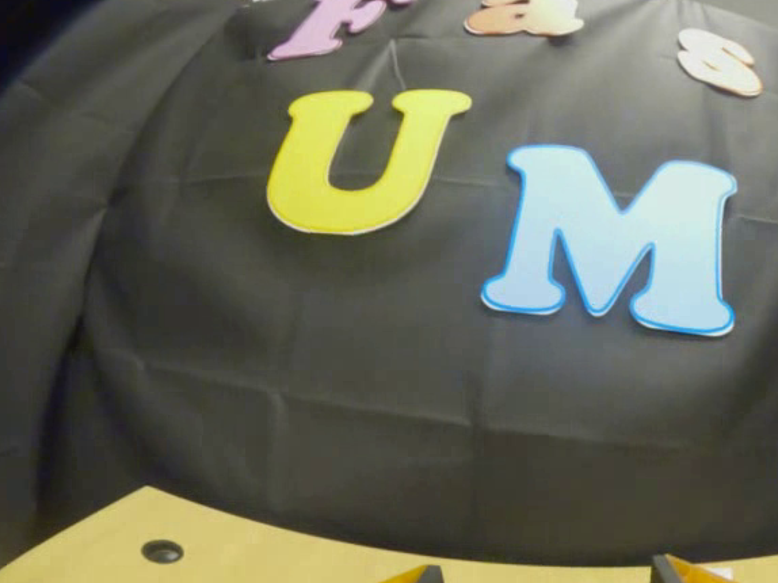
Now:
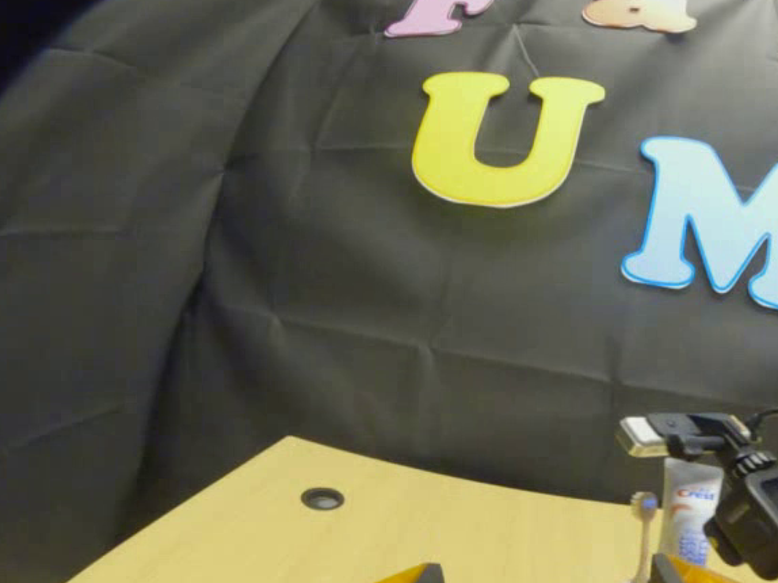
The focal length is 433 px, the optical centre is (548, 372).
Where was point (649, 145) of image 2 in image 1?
[517, 156]
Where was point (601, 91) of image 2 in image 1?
[467, 101]
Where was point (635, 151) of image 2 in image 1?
[501, 163]
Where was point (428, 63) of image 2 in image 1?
[302, 84]
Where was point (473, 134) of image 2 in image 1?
[330, 157]
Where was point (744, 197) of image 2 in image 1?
[623, 204]
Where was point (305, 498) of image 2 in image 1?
[146, 550]
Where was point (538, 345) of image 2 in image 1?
[390, 385]
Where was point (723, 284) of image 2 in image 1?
[599, 305]
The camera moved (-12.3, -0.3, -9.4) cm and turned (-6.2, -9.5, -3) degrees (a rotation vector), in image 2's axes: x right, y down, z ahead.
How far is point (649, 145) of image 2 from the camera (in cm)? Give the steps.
In image 1: (517, 156)
Lens distortion: too large to triangulate
Depth by eye ≈ 73.5 cm
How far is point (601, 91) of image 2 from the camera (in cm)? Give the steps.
In image 1: (467, 101)
Lens distortion: too large to triangulate
Depth by eye ≈ 72.2 cm
